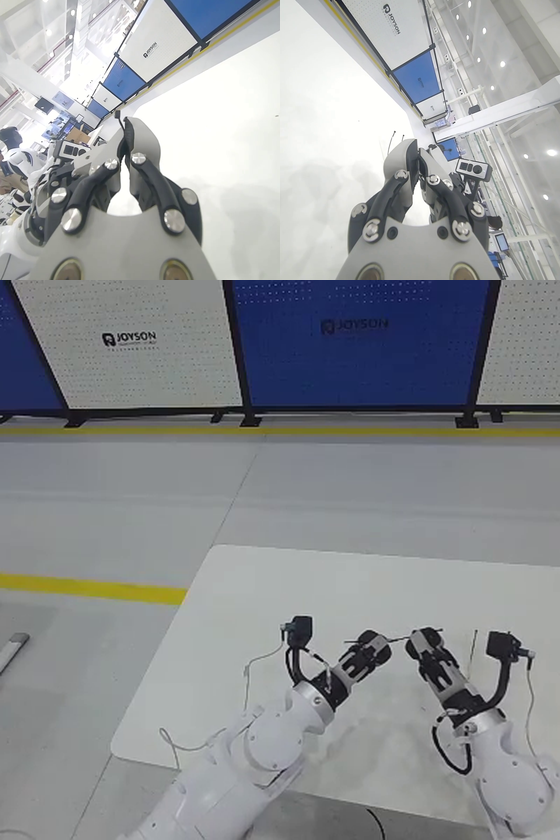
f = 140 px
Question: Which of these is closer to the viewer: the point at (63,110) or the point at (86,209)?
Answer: point at (86,209)

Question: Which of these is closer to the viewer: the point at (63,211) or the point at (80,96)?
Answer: point at (63,211)

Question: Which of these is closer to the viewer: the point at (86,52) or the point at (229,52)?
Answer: point at (229,52)

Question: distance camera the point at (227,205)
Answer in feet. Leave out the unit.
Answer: 0.6

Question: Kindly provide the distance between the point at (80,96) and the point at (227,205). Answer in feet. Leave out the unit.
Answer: 20.2

